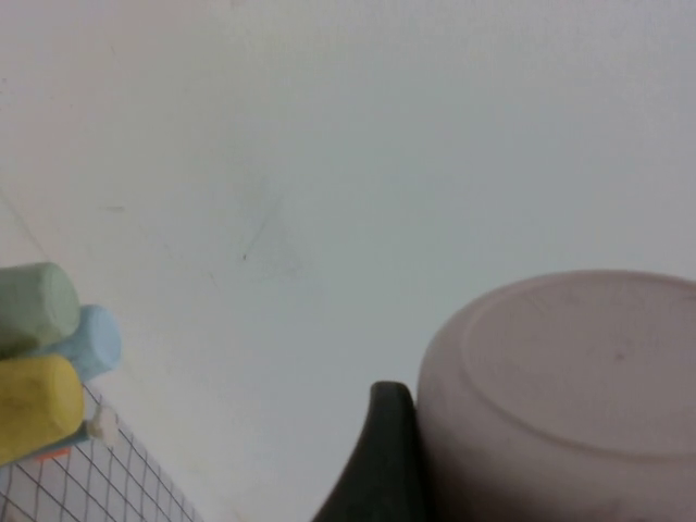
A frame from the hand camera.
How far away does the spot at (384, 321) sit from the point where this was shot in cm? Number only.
64.7

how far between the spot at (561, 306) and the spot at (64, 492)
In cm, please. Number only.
51.7

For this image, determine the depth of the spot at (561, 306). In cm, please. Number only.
10.6

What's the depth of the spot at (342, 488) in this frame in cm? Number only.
7.8

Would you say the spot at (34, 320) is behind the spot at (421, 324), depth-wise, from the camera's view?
No.

